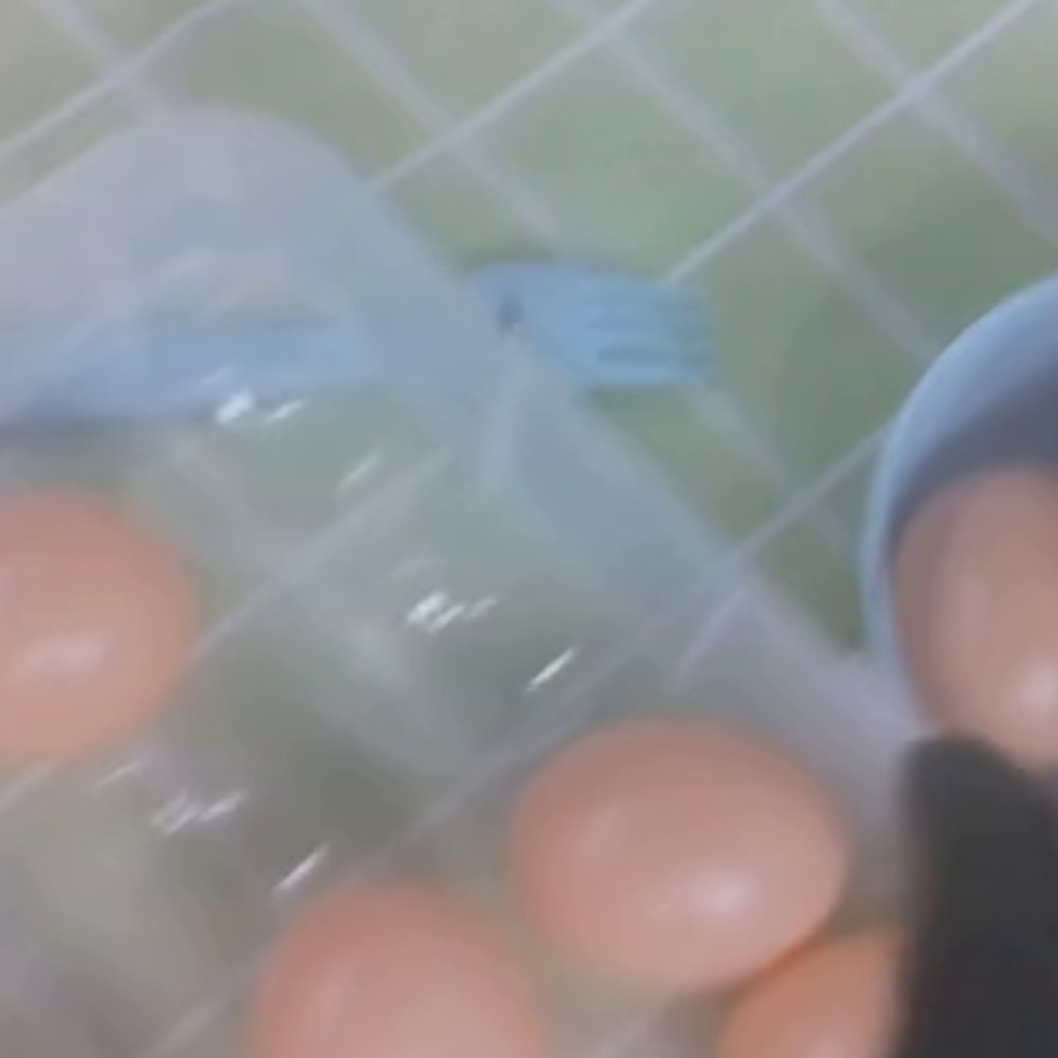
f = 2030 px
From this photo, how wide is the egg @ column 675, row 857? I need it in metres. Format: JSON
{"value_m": 0.045}

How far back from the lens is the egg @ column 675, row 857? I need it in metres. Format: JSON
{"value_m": 0.308}

